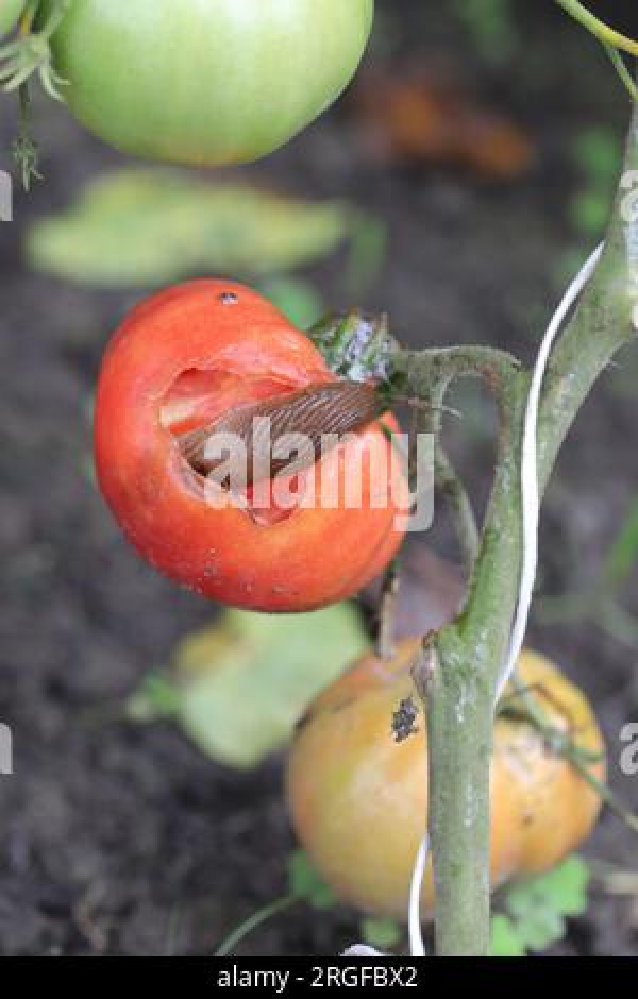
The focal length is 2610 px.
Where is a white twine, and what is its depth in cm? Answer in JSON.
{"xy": [530, 545], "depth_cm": 55.3}
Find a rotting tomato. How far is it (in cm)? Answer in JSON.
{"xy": [169, 494], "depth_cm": 55.4}
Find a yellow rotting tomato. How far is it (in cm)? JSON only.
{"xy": [390, 783], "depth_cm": 63.7}
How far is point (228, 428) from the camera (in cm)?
56.0
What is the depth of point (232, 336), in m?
0.562
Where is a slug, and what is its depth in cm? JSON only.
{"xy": [281, 424], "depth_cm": 55.6}
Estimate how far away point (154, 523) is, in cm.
55.9
